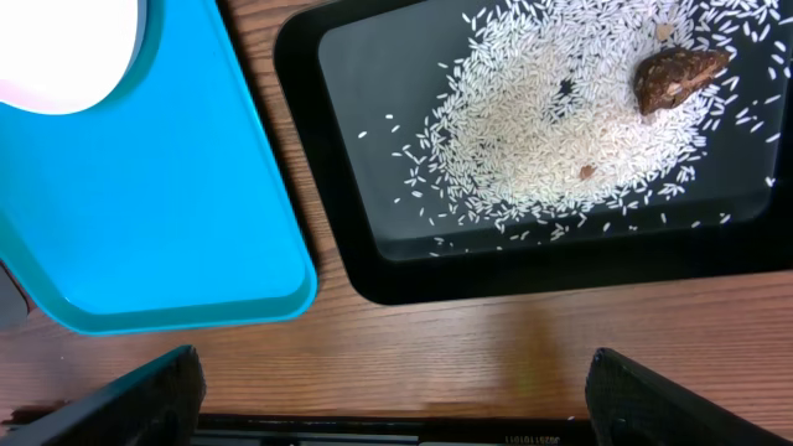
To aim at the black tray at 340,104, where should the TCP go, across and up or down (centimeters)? 3.5 cm left; 3.2 cm up
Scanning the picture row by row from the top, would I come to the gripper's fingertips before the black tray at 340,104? No
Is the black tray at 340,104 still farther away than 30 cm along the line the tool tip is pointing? No
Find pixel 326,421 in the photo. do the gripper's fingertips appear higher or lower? Higher
